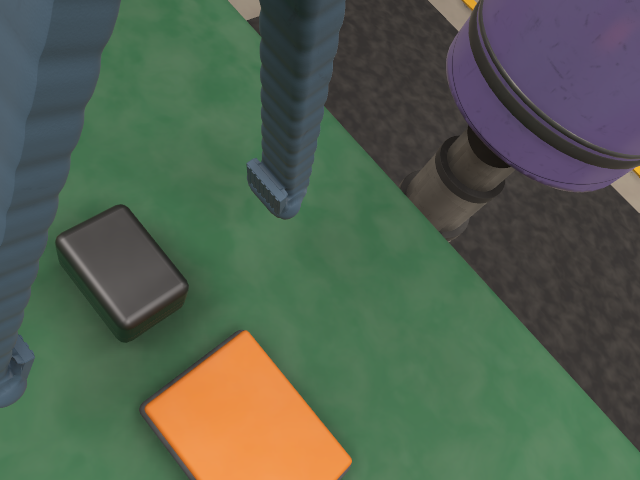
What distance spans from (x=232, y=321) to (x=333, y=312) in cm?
9.2

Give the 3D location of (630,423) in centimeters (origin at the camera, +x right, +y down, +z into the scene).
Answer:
(94.3, 55.7, 158.3)

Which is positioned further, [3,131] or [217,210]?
[217,210]

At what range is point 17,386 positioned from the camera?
0.281 m

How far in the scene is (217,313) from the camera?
1.422 feet

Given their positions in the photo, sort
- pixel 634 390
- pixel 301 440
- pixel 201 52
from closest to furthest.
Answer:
1. pixel 301 440
2. pixel 201 52
3. pixel 634 390

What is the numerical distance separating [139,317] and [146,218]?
0.369 ft

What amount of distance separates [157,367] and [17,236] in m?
0.245

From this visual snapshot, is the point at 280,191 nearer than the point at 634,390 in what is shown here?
Yes

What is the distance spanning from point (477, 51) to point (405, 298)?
0.312 m

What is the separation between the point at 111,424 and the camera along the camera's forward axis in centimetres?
37.1

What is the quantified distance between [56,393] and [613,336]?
5.877 feet

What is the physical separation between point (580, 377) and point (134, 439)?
156.5 cm

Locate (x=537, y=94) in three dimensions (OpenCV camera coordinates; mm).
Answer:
(233, -156, 558)

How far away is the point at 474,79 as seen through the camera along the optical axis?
61.7cm

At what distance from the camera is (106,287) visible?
368 mm

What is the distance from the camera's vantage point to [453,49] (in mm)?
670

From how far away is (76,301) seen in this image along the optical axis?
400 mm

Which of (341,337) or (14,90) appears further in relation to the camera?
(341,337)

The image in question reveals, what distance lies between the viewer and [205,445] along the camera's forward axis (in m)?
0.367

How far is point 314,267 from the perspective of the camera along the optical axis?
48.4cm

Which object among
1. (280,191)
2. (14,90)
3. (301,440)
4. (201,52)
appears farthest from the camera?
(201,52)

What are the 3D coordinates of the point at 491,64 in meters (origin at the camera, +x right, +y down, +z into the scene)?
(0.194, -0.199, 0.591)
